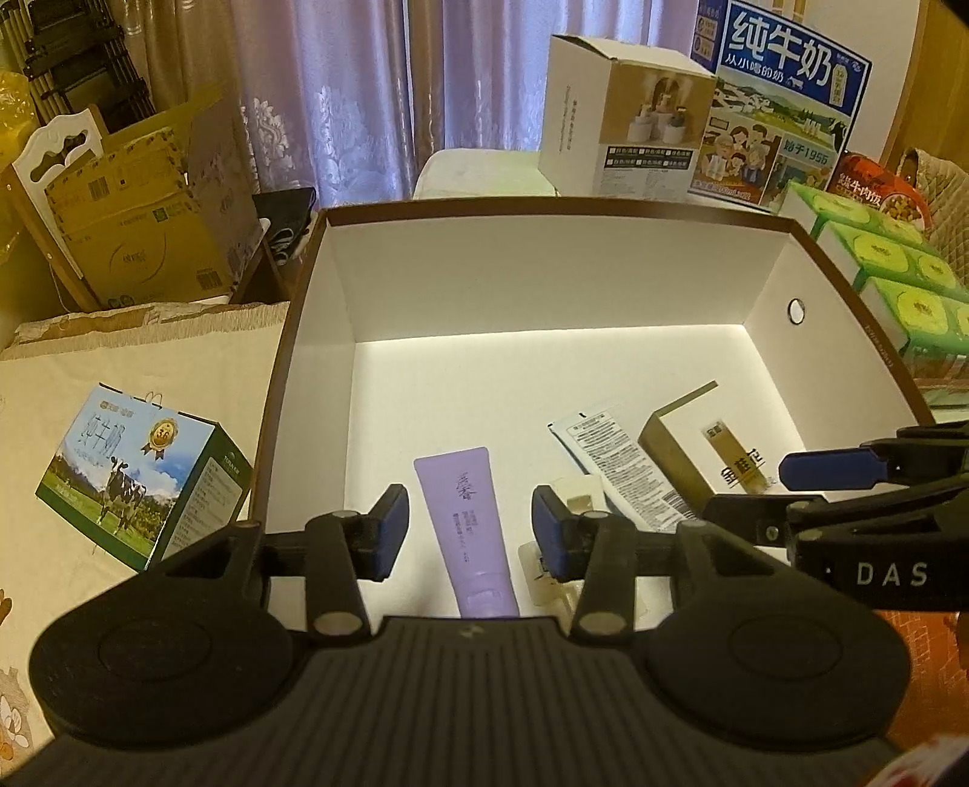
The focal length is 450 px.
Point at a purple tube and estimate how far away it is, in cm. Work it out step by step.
Pixel: (470, 527)
Edge pixels: (438, 543), (501, 530)
Size in pixels = √((501 − 438)² + (543 − 530)²) = 64 px
Real size ≈ 3.4 cm
Depth = focal length × real size ÷ size in pixels = 450 × 3.4 ÷ 64 = 23.9 cm
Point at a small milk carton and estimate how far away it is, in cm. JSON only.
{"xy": [140, 479], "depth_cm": 42.1}
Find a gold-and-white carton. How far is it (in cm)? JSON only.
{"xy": [709, 448], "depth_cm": 24.2}
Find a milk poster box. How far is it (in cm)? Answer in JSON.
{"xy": [782, 109], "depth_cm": 38.0}
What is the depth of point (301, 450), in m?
0.189
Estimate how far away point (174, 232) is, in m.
0.736
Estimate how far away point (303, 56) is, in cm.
105.3
